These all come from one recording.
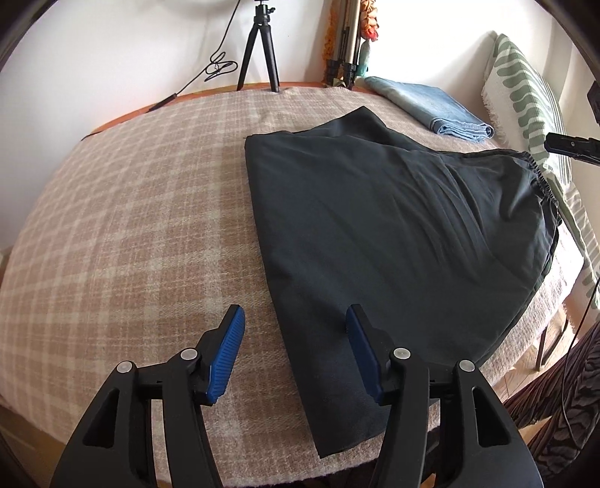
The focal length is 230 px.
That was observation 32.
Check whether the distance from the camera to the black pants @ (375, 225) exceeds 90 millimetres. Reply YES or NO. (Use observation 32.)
YES
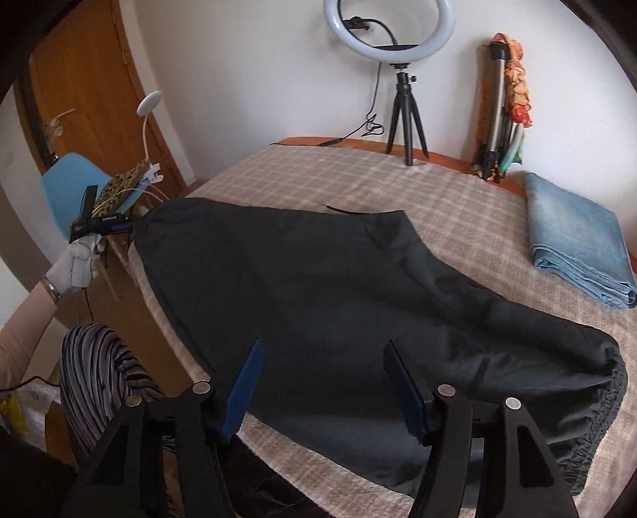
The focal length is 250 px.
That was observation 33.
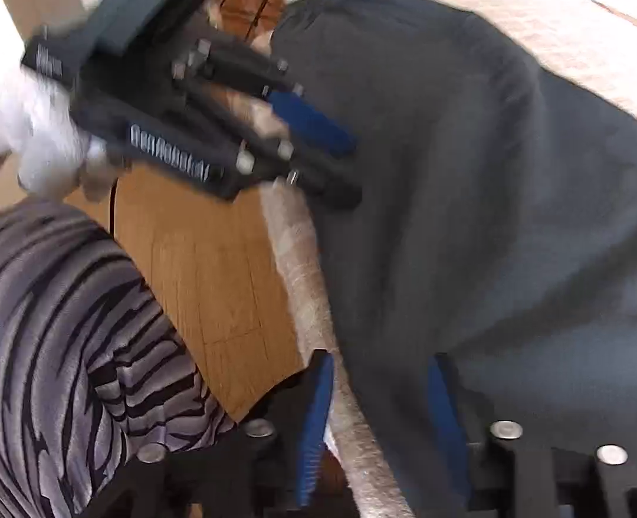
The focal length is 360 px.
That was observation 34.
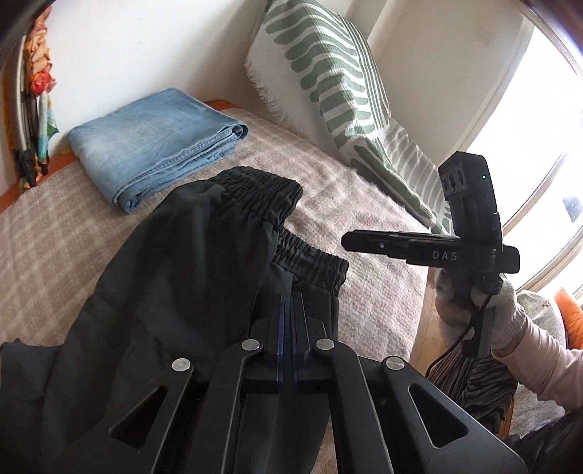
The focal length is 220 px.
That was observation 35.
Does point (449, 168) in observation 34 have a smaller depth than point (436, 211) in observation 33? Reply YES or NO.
YES
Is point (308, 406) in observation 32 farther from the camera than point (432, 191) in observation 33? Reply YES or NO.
NO
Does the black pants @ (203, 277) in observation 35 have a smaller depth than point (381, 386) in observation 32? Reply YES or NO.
NO
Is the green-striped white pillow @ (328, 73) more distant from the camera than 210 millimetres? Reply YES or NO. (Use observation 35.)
YES
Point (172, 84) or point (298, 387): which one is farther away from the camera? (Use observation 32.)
point (172, 84)
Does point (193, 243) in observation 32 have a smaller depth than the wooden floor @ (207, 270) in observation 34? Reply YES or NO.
YES
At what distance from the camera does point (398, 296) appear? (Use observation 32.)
140 millimetres
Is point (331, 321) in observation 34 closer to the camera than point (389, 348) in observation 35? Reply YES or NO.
YES
